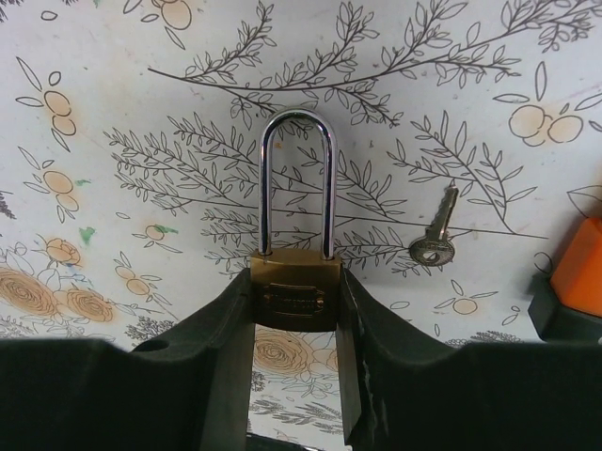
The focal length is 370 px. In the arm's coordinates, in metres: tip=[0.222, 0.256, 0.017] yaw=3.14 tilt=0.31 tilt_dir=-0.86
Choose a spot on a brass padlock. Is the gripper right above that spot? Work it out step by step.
Brass padlock: pixel (295, 282)
Going straight down, the gripper lands at: (297, 277)
Error right in the image ≈ 0.003 m
Error up in the image ≈ 0.015 m
Image right, in the arm's axes = (cos(yaw), sin(yaw)) = (cos(3.14), sin(3.14)) = (-1.000, 0.002)
Image up, in the arm's axes = (-sin(yaw), cos(yaw)) = (-0.002, -1.000)
Move = error right × image right + error up × image up = 0.003 × (-1.000, 0.002) + 0.015 × (-0.002, -1.000) = (-0.003, -0.015) m
New position = tip + move = (0.222, 0.256) + (-0.003, -0.015) = (0.219, 0.241) m
Distance to move = √((-0.003)² + (-0.015)²) = 0.015 m
Lined up (within 0.02 m)? 0.015 < 0.02, so yes
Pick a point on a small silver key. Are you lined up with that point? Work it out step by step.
Small silver key: pixel (434, 249)
Going straight down, the gripper lands at: (297, 277)
Error right in the image ≈ 0.049 m
Error up in the image ≈ 0.018 m
Image right, in the arm's axes = (cos(yaw), sin(yaw)) = (cos(3.14), sin(3.14)) = (-1.000, 0.002)
Image up, in the arm's axes = (-sin(yaw), cos(yaw)) = (-0.002, -1.000)
Move = error right × image right + error up × image up = 0.049 × (-1.000, 0.002) + 0.018 × (-0.002, -1.000) = (-0.049, -0.018) m
New position = tip + move = (0.222, 0.256) + (-0.049, -0.018) = (0.173, 0.238) m
Distance to move = √((-0.049)² + (-0.018)²) = 0.052 m
Lined up (within 0.02 m)? 0.052 ≥ 0.02, so no
